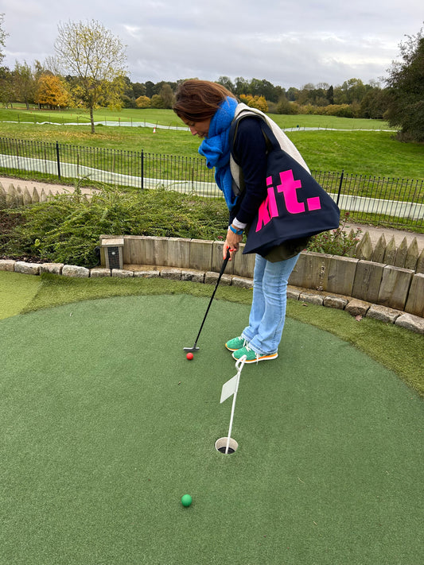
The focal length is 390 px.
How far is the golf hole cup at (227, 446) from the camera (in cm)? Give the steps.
Opposite edges: (214, 445), (238, 445)
Real size ~ 12.5 cm
Size in the image = 238 - 214 = 24 px
Distance = focal length * real size / size in the image = 390 * 12.5 / 24 = 203.1 cm
